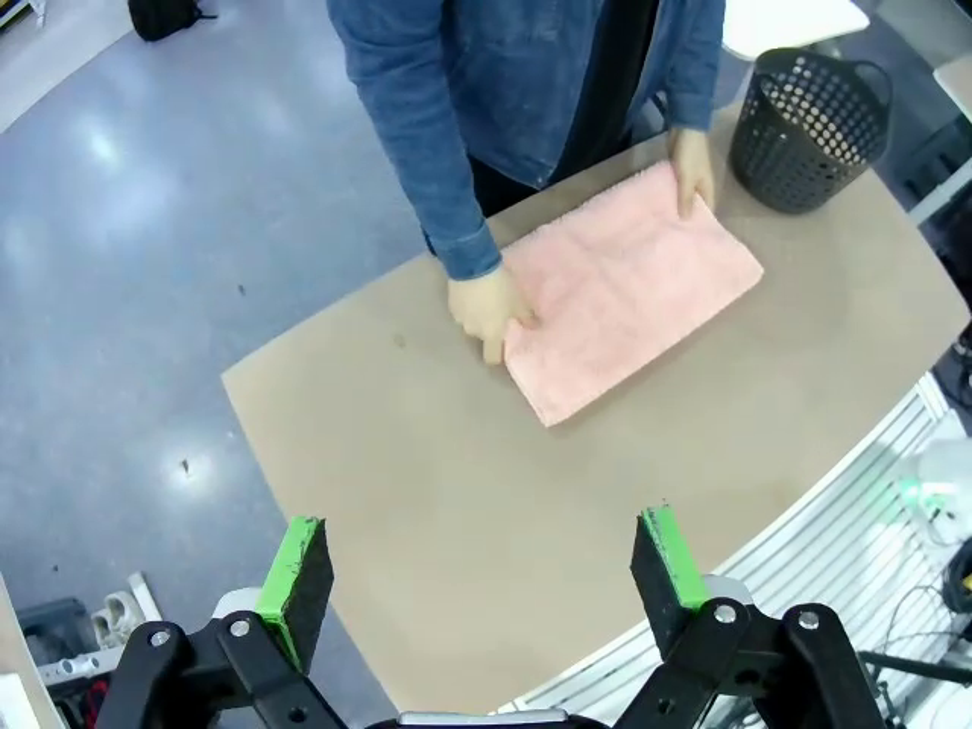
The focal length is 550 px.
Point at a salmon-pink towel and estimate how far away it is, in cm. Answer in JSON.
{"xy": [618, 277], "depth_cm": 74.9}
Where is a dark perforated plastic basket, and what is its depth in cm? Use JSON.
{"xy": [814, 120], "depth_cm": 78.4}
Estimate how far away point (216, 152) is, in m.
1.92
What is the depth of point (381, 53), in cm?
48.5
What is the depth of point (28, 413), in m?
1.64
